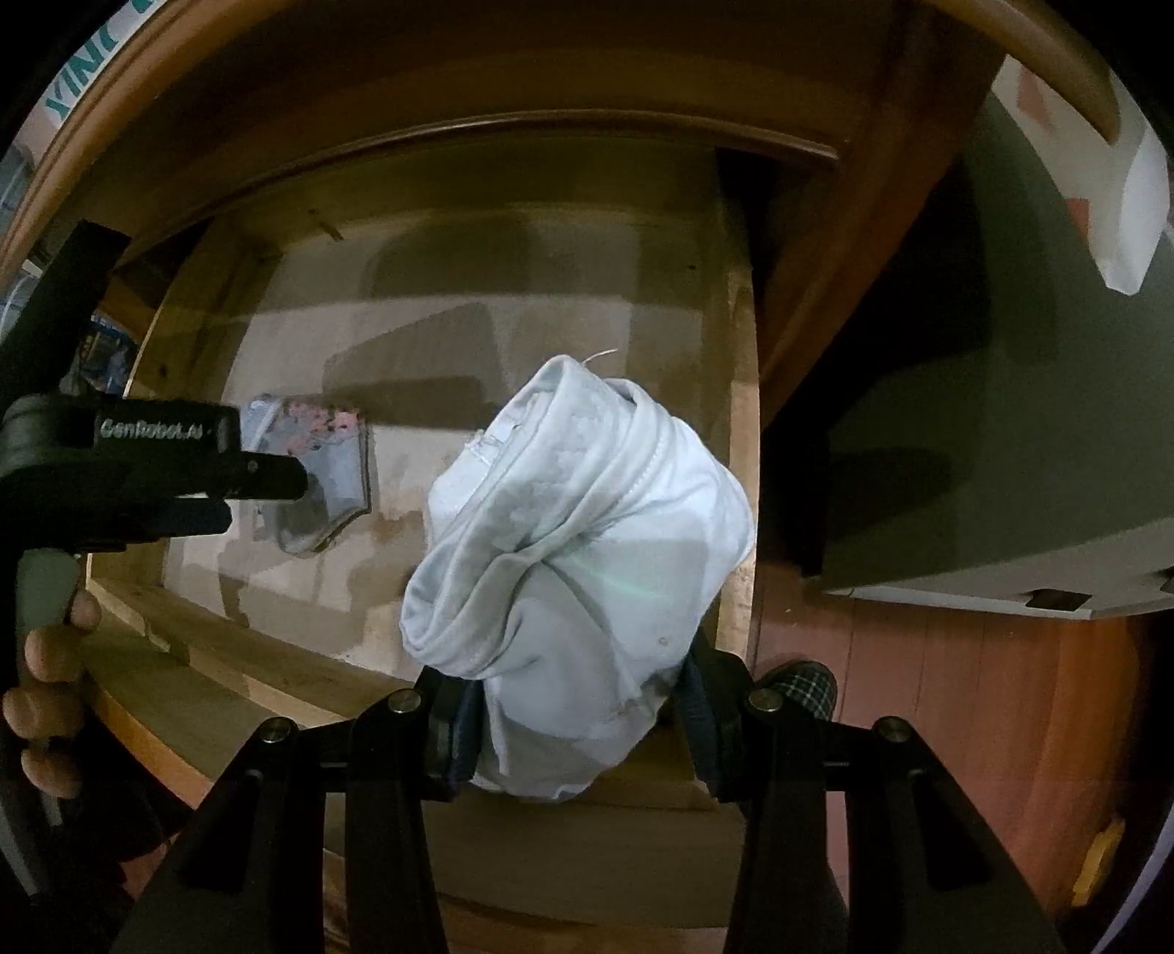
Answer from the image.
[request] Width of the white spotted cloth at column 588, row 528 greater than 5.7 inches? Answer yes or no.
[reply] no
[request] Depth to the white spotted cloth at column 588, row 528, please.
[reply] approx. 0.096 metres
